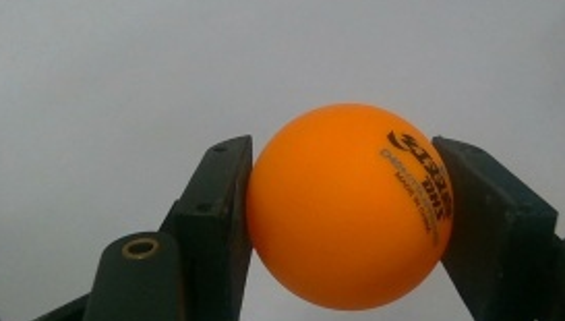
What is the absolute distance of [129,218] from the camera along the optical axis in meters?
0.22

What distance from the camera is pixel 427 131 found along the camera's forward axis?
253 millimetres

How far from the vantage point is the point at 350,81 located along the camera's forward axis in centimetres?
26.4

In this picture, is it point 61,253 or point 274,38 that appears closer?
point 61,253

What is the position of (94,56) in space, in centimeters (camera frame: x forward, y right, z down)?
(25.7, -10.6, -5.8)

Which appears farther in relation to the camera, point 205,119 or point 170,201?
point 205,119

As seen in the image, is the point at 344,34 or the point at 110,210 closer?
the point at 110,210

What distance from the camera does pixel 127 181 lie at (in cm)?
22.8

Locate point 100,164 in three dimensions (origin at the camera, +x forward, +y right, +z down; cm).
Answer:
(23.1, -9.2, 0.2)

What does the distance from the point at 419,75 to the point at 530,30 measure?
0.308 ft

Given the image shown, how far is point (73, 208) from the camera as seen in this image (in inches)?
8.68

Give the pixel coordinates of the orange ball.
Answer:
[348,206]

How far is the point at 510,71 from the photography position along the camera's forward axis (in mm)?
278

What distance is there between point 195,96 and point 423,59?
0.14m

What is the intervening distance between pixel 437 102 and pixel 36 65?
0.23m

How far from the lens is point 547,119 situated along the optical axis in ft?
0.87

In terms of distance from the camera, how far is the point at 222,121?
24.6 centimetres

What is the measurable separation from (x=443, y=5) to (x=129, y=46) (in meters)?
0.20
